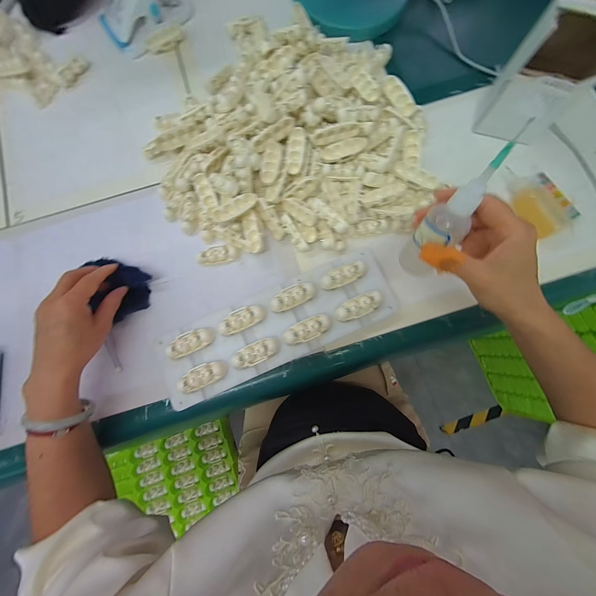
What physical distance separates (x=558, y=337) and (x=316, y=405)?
1.046ft

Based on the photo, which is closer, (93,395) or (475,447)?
(93,395)

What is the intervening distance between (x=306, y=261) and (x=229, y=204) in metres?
0.13

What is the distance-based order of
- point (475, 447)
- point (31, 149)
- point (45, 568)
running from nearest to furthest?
point (45, 568) < point (31, 149) < point (475, 447)

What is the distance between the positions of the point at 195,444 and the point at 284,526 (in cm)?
44.0

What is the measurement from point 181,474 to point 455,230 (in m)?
0.73

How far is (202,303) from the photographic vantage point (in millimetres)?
352

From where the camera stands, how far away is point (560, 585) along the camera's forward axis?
156mm

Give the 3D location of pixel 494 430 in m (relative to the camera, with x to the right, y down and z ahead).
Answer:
(0.842, 0.569, 1.088)

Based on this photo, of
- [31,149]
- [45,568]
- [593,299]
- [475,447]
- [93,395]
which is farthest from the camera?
[475,447]

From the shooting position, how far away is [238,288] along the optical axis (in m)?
0.36

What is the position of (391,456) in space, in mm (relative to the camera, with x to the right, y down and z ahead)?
(100, 170, 272)

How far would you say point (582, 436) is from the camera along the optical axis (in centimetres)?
24.9

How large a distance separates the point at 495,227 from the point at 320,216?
0.19m

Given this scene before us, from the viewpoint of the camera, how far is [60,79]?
0.43m

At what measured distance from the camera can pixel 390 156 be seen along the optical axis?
0.35 m

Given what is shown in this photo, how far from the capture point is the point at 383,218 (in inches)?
14.18

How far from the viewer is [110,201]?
1.348 ft

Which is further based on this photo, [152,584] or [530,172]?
[530,172]

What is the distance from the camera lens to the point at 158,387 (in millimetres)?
334

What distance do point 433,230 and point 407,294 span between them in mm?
142

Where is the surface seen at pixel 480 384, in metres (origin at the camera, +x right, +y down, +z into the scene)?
(0.797, 0.377, 1.109)
